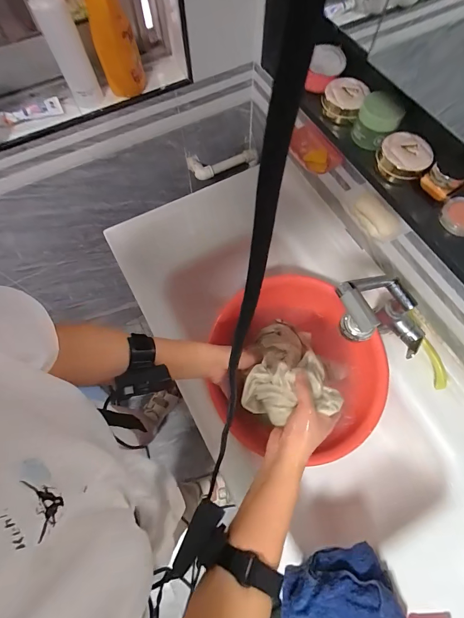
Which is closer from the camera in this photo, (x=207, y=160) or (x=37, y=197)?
(x=37, y=197)

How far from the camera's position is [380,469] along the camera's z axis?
679mm

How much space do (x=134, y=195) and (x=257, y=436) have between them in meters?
0.775

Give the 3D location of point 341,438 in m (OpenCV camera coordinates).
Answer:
(0.214, 0.252, 0.628)

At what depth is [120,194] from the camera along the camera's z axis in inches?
37.27

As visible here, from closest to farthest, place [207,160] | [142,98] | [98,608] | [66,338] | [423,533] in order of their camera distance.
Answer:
[98,608], [66,338], [423,533], [142,98], [207,160]

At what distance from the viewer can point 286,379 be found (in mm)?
466

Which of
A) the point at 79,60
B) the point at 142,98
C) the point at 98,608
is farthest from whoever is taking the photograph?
the point at 142,98

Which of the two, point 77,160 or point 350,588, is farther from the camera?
point 77,160

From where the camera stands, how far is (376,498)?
0.660 metres

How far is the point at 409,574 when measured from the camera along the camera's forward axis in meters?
0.580

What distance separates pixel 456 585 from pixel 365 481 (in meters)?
0.196

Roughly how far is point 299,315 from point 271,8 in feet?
1.892

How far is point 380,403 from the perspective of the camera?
636mm

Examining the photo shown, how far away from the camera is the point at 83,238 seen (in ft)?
3.321

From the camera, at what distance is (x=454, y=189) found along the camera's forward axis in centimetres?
42.2

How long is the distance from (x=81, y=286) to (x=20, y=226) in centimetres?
38.0

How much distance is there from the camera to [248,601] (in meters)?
0.325

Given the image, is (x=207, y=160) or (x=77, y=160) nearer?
(x=77, y=160)

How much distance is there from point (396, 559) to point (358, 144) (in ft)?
2.426

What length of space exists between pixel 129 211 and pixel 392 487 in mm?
1006

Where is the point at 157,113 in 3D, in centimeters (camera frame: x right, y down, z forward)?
(-19.0, -50.6, 81.1)

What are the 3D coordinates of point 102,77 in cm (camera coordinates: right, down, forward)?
(-33.1, -59.6, 80.6)
